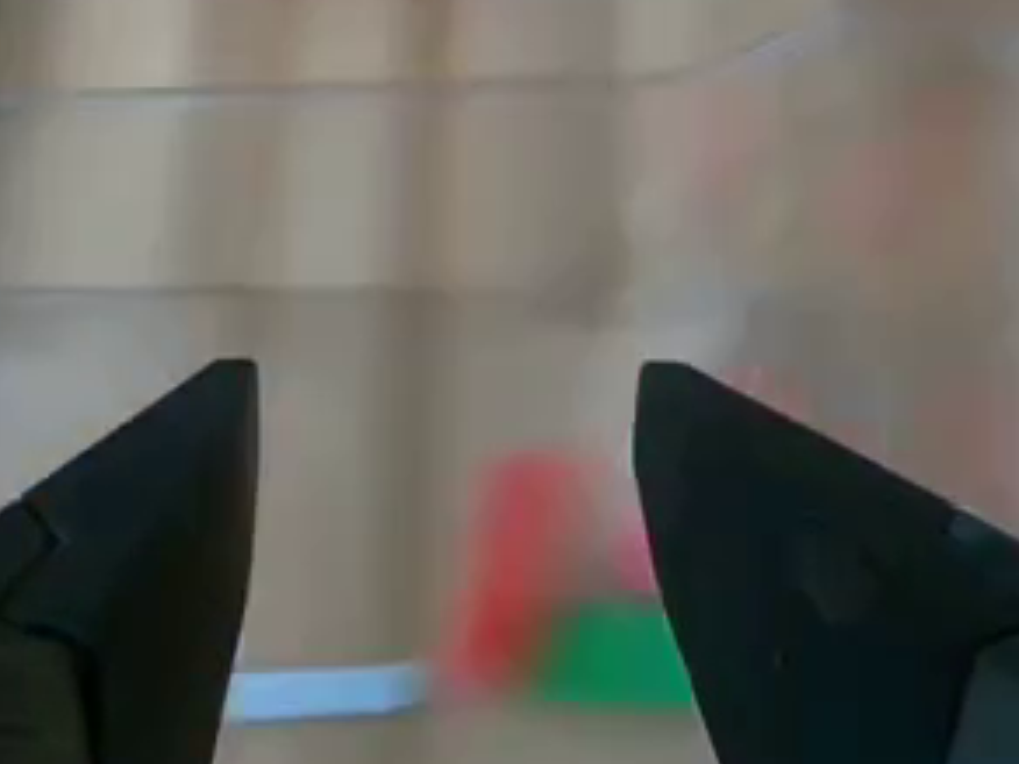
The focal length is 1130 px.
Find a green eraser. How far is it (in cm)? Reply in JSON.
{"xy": [608, 654], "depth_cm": 23.2}
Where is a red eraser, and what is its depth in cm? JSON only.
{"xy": [532, 497], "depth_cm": 24.8}
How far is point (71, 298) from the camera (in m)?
0.280
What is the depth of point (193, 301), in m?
0.275
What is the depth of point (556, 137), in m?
0.279
